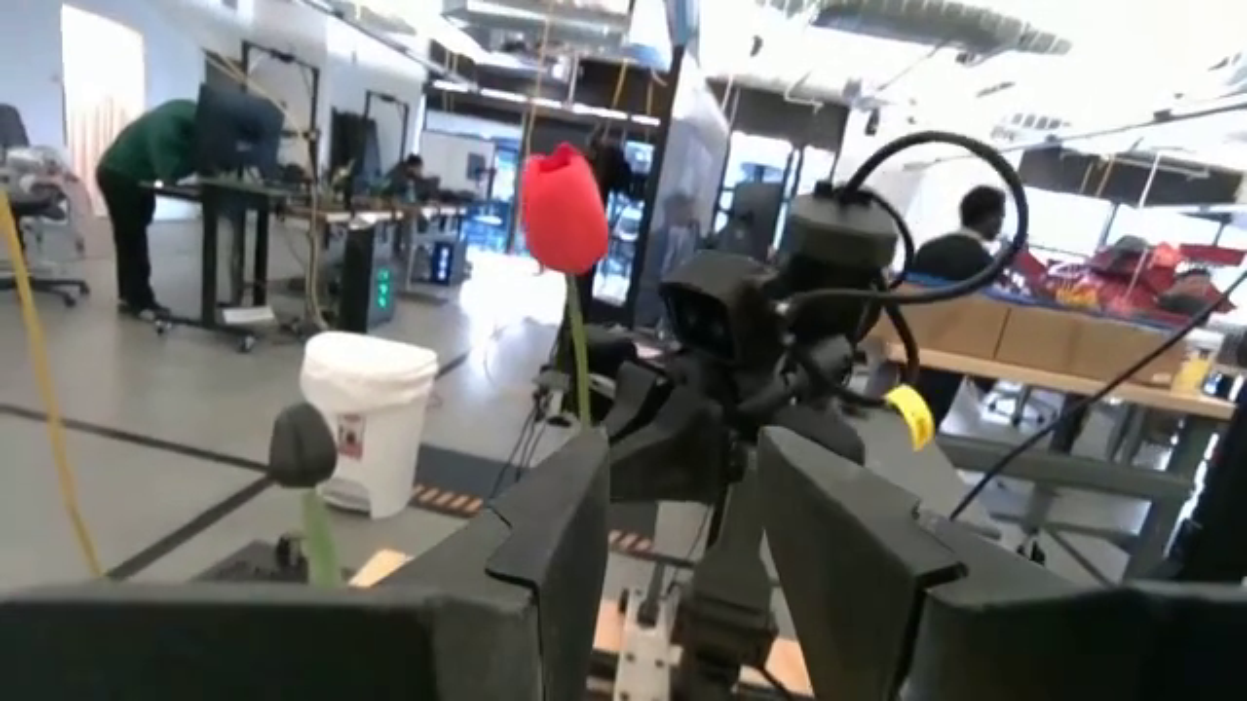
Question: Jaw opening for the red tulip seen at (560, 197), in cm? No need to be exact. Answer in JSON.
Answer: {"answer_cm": 3}

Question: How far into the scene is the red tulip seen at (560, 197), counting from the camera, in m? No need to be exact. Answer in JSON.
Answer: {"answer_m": 0.23}

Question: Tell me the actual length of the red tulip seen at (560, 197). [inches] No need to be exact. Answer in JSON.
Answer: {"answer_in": 2}

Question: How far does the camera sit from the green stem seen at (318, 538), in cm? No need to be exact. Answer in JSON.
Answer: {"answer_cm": 33}

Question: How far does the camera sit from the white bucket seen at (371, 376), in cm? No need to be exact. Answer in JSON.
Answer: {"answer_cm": 211}

